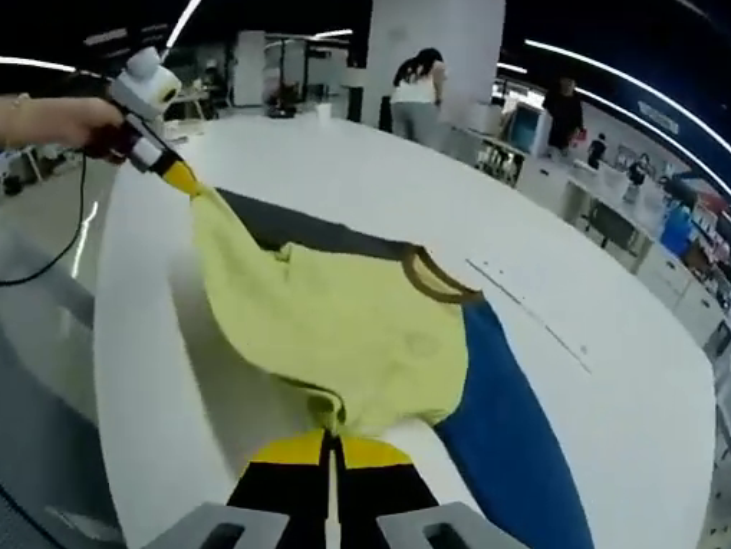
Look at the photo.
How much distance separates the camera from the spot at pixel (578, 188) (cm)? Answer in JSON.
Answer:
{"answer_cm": 195.8}
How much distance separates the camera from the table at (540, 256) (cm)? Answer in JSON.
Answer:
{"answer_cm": 59.1}
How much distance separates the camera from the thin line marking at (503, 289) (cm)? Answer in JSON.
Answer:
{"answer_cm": 46.5}
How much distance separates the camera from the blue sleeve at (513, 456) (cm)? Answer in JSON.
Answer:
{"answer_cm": 23.6}
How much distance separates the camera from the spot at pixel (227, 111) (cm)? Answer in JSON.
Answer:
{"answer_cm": 472.9}
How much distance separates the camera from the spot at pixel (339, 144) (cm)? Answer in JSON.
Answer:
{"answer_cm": 104.4}
